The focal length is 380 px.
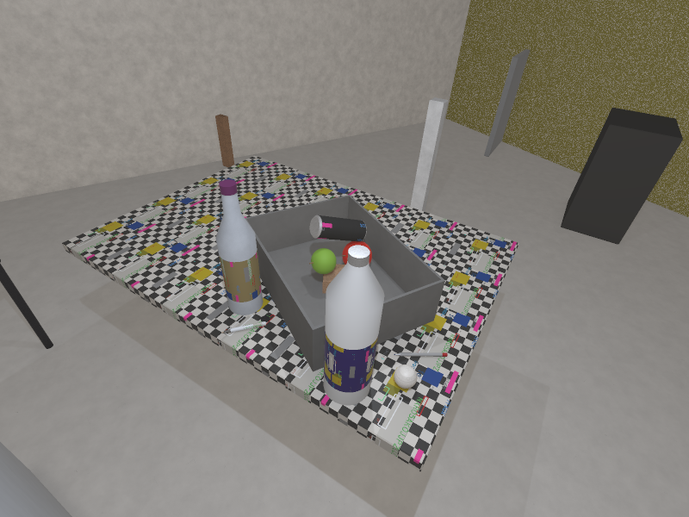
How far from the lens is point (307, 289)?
900 millimetres

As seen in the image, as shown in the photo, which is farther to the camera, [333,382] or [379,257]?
[379,257]

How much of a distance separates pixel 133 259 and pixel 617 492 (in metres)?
1.627

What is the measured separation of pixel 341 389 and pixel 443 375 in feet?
0.716

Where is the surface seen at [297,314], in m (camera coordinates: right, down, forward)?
(-0.089, 0.107, 0.712)

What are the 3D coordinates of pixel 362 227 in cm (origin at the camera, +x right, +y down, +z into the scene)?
(4.3, -7.6, 90.3)

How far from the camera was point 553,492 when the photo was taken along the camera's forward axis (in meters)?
1.201

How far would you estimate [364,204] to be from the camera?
1244 mm

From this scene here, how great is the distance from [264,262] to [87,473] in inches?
38.36

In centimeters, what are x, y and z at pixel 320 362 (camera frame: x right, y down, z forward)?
(-4.5, 19.9, 71.8)

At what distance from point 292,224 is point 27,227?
209.4 centimetres

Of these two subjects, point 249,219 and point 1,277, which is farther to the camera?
point 1,277

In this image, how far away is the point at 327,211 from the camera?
1030mm

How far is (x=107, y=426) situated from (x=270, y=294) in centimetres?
91.9

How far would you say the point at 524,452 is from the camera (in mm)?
1296

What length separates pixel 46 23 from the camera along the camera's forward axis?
208.2 cm

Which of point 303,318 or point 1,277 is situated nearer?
point 303,318

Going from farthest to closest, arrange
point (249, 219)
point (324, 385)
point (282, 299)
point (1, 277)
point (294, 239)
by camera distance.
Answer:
point (1, 277) → point (294, 239) → point (249, 219) → point (282, 299) → point (324, 385)

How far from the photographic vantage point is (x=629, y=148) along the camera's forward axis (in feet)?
6.841

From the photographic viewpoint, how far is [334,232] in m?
0.861

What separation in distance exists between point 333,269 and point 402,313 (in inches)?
7.97

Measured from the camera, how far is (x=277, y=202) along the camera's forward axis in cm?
122.5

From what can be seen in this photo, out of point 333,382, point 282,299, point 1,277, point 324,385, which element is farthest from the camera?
point 1,277
